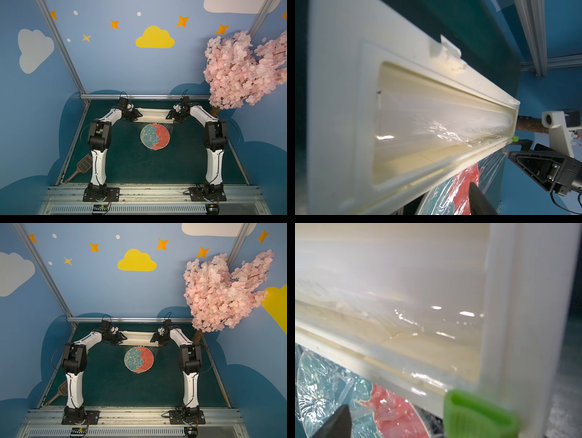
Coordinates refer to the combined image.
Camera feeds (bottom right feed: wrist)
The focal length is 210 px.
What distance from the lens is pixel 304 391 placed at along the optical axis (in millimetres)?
255

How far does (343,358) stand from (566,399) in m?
0.130

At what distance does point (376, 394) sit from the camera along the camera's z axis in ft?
0.684

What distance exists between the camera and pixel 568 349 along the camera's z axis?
5.00 inches

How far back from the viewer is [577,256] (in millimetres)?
111

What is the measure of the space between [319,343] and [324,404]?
0.197m

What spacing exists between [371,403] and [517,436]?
0.603 ft

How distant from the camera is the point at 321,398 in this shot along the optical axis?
251mm

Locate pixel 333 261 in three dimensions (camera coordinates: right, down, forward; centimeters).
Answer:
(-4.7, -2.9, 8.6)

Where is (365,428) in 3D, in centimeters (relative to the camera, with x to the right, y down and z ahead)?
(-8.2, 10.1, 23.6)

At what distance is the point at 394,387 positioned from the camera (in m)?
0.091

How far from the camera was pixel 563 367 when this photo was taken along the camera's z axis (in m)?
0.131

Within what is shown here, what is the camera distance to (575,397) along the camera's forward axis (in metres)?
0.133

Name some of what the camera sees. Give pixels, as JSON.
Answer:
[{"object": "green slider", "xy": [480, 429]}]
